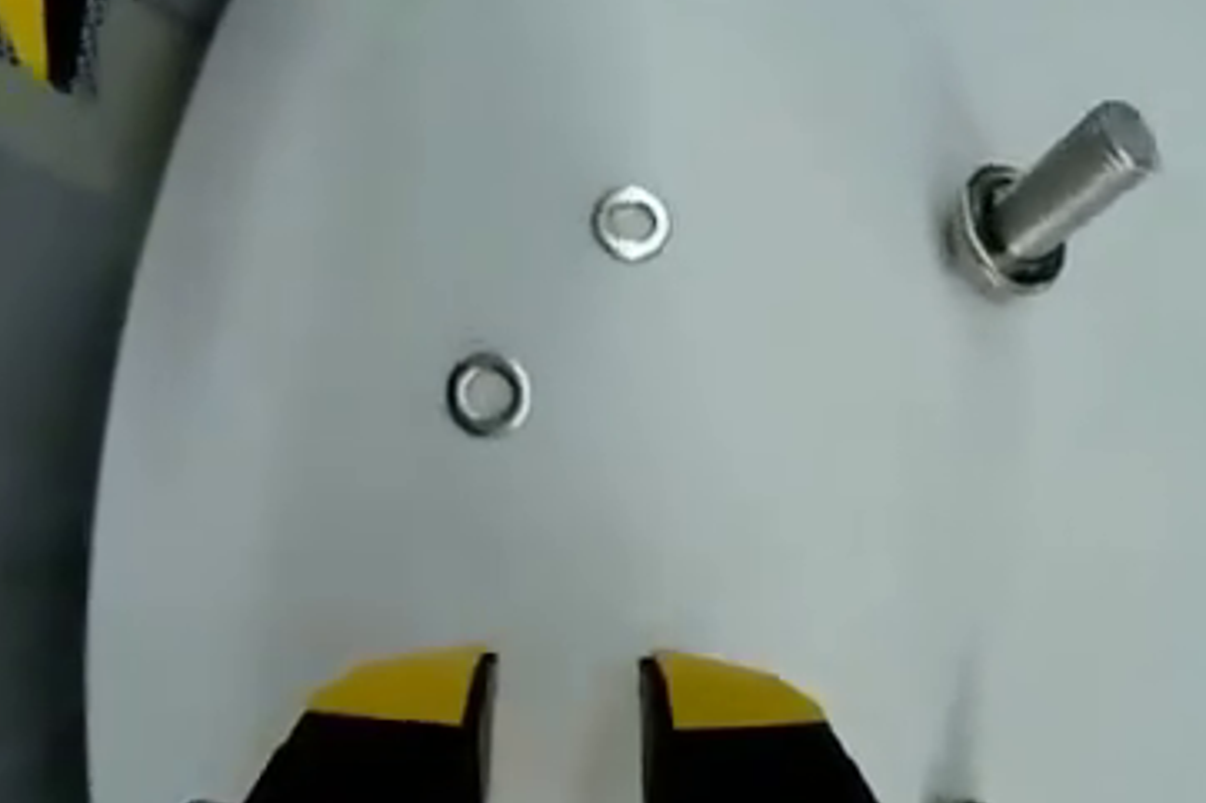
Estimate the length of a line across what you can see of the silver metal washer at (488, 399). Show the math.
Actual span: about 2.0 cm
Opposite edges: (488, 351), (488, 438)
Span in the image = 438 - 351 = 87 px
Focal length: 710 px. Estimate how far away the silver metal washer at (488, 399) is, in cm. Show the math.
Depth = focal length * actual span / span in the image = 710 * 2.0 / 87 = 16.3 cm
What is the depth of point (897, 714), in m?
0.138
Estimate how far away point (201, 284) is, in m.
0.170
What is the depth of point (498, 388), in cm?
16.1
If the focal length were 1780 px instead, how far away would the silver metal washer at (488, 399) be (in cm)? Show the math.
Depth = focal length * actual span / span in the image = 1780 * 2.0 / 87 = 40.9 cm
